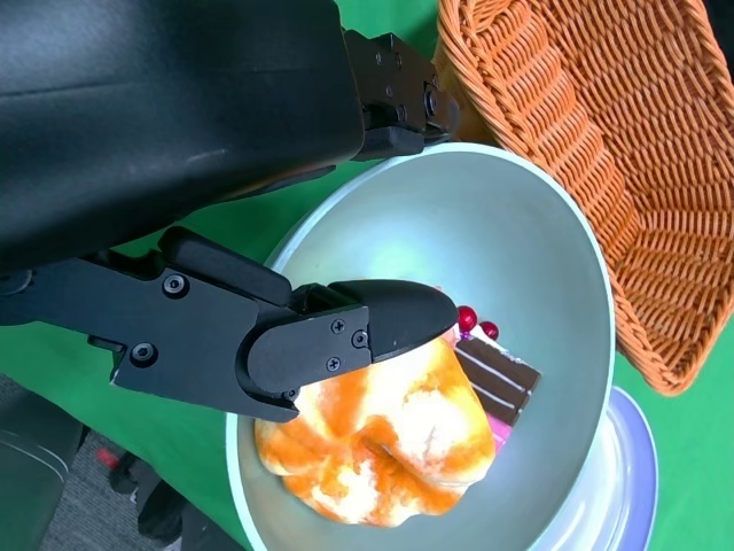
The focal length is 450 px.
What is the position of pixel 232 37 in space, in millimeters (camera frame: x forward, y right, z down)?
(75, -24, -40)

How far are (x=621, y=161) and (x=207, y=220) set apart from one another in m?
0.323

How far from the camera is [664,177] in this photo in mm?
358

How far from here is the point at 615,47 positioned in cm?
32.0

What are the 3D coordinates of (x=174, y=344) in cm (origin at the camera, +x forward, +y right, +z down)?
(10.0, -4.5, 1.5)

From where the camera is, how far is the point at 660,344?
31.4 centimetres

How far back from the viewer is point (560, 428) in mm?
266

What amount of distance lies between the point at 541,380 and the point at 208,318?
234 millimetres

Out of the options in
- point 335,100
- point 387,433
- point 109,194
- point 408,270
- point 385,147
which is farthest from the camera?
point 408,270

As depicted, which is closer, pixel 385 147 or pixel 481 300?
pixel 385 147

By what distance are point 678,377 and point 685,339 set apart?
32 mm

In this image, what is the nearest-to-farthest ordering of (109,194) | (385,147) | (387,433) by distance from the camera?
1. (109,194)
2. (385,147)
3. (387,433)

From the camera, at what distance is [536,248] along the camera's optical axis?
0.254m

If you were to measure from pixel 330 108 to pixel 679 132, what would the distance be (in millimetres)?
348

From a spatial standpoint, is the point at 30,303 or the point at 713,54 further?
the point at 713,54

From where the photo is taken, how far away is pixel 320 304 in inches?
5.35

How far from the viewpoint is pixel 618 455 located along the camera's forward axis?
0.378m

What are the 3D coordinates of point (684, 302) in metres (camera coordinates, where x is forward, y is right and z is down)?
(0.329, 0.229, 0.019)

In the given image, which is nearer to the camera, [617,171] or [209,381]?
[209,381]

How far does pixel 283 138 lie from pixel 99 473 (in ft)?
3.437

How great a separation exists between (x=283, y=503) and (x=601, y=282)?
19.4 centimetres

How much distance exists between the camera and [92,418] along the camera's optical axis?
0.279 meters

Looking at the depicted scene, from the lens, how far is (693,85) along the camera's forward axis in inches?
12.28
